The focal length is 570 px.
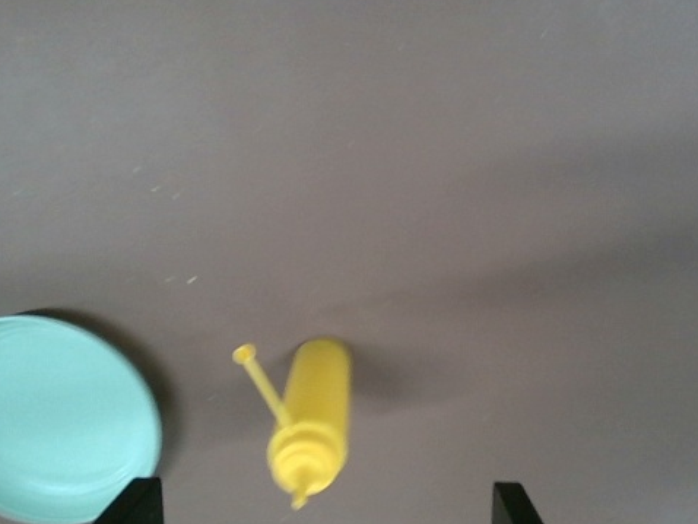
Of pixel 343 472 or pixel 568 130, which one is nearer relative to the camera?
pixel 568 130

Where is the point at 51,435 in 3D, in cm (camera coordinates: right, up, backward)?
(-26.4, -15.5, -50.2)

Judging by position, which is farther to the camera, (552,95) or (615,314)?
(615,314)

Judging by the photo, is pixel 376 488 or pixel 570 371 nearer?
pixel 570 371

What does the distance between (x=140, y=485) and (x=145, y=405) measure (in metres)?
0.36

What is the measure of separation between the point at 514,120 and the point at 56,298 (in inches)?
15.54

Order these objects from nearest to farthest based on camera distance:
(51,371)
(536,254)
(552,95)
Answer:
(552,95), (536,254), (51,371)

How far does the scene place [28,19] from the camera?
1.374ft

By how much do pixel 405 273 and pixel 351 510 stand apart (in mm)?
236

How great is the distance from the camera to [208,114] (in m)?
0.43

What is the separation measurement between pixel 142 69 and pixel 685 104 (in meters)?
0.41

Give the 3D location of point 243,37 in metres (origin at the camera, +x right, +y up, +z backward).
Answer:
(-0.076, 0.162, -0.417)

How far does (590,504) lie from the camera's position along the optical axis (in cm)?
51.0

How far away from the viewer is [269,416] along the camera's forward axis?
49.6 cm

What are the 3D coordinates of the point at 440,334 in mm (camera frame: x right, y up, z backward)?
(77, -61, -470)

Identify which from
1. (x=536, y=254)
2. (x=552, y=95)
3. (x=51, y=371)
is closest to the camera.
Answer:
(x=552, y=95)

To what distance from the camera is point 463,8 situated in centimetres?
40.7

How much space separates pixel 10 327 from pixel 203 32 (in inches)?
11.17

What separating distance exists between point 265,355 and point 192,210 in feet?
0.44

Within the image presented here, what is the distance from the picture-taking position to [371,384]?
485 mm

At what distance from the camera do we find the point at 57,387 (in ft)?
1.60

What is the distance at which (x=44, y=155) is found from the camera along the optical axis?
443mm

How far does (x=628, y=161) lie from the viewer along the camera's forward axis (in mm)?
430
